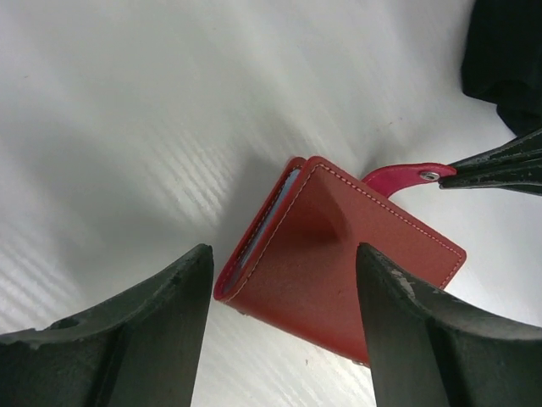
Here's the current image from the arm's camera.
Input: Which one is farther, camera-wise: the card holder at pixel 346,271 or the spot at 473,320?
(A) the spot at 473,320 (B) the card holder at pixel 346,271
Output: B
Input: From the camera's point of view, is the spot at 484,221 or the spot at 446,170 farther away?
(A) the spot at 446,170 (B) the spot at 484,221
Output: B
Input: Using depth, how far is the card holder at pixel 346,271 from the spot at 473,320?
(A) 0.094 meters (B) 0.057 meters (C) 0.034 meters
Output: A
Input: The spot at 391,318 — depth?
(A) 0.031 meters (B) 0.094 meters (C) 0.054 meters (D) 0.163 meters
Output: B
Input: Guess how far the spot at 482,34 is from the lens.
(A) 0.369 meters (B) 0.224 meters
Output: B
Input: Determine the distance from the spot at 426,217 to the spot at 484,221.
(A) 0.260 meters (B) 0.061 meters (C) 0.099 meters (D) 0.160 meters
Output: B
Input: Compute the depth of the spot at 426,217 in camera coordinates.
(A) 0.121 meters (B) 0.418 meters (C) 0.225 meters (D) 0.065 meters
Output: C
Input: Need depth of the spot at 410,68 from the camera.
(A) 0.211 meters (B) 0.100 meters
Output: A
